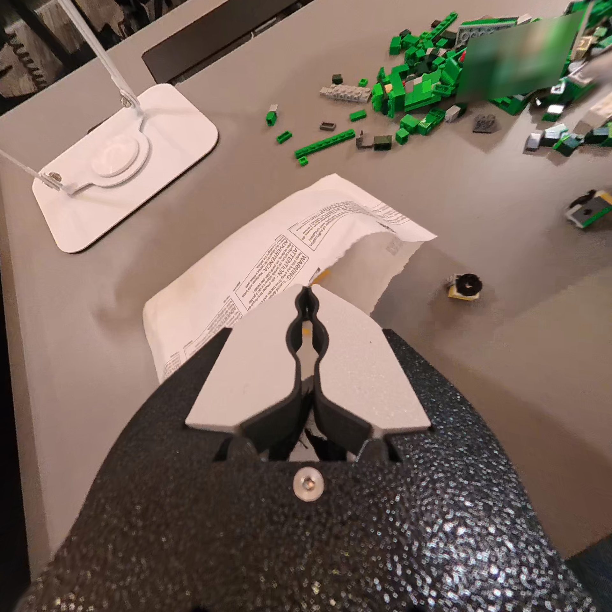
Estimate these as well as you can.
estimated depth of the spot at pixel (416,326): 0.20 metres
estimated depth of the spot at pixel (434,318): 0.20 metres
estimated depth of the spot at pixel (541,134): 0.22 metres
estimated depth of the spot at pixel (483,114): 0.23 metres
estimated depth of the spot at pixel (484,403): 0.17 metres
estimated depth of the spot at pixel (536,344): 0.18 metres
